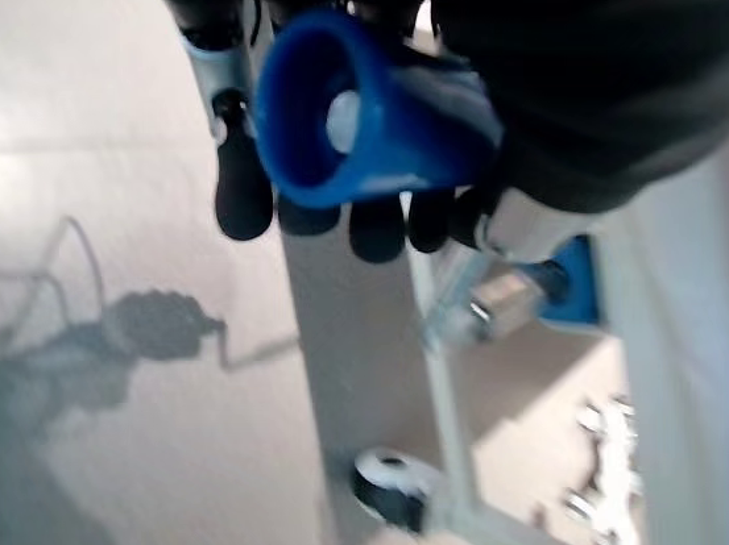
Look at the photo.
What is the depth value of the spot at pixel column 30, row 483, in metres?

0.381 m

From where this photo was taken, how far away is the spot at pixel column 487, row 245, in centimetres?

10.6 cm

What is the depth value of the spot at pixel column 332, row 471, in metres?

0.560 m

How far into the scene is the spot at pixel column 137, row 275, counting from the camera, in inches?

17.7 in

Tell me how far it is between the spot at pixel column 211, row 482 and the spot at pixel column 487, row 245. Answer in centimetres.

48.9 cm

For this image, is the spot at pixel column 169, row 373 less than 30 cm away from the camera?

no

